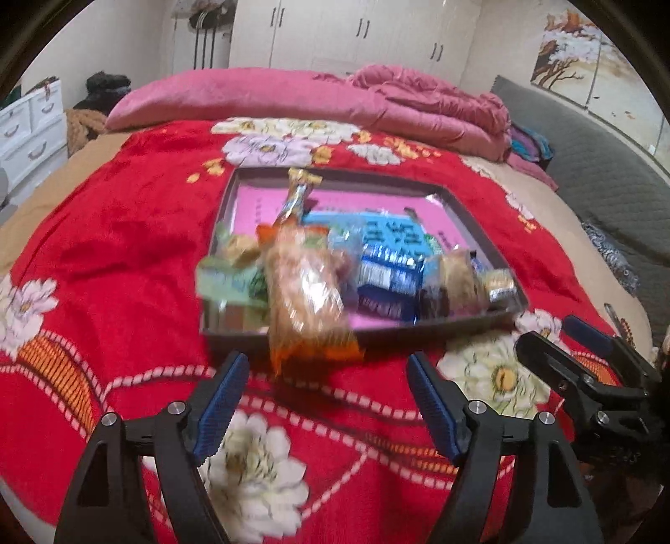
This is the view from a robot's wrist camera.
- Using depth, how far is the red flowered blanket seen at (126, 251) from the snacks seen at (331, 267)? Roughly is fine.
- 21 cm or so.
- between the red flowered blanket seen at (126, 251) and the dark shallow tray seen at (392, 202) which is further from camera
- The dark shallow tray sits farther back.
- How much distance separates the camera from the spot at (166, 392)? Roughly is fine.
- About 13 cm from the camera.
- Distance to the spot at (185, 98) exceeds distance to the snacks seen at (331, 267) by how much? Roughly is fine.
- Around 27 cm deeper.
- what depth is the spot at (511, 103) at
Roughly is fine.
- 122 cm from the camera.
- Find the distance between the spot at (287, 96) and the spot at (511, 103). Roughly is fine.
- Best guess: 189 cm.
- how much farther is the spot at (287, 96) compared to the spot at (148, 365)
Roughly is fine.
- It's 36 cm deeper.
